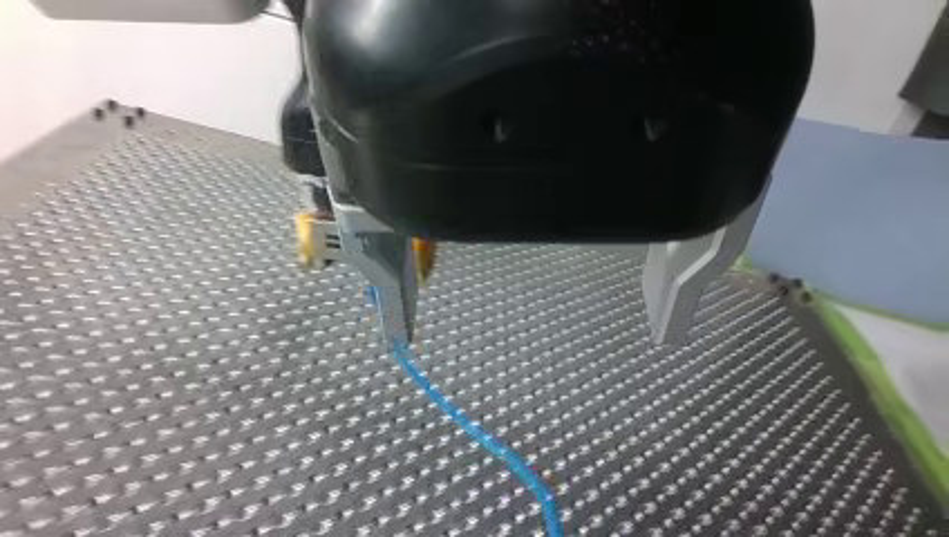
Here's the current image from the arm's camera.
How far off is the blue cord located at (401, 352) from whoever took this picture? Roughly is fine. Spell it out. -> fifty centimetres
